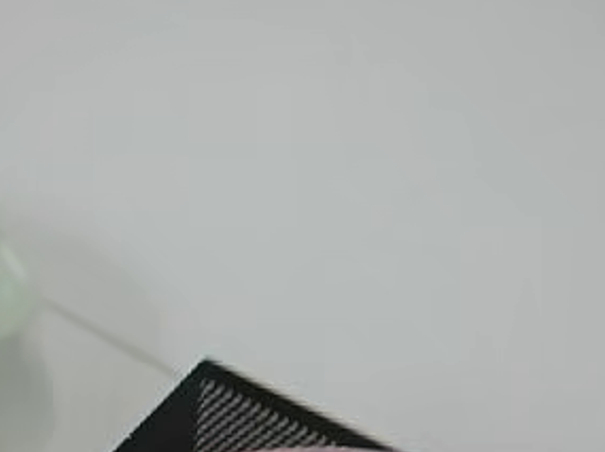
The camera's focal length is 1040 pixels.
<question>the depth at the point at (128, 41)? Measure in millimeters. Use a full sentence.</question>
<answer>Looking through the camera, the point at (128, 41) is about 705 mm away.</answer>
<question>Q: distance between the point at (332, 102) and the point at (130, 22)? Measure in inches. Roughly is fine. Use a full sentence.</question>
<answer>The direct distance between the point at (332, 102) and the point at (130, 22) works out to 6 in.</answer>
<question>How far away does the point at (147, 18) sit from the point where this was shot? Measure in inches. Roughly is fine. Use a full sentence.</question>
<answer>The distance from the camera to the point at (147, 18) is 29 in.</answer>
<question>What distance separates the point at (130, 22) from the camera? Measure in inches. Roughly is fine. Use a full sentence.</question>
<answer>Relative to the camera, the point at (130, 22) sits at a depth of 29 in.</answer>
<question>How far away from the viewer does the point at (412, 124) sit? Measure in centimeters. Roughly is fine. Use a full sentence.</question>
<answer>The point at (412, 124) sits 66 cm from the camera.</answer>
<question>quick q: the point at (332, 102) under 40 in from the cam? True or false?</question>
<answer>true</answer>
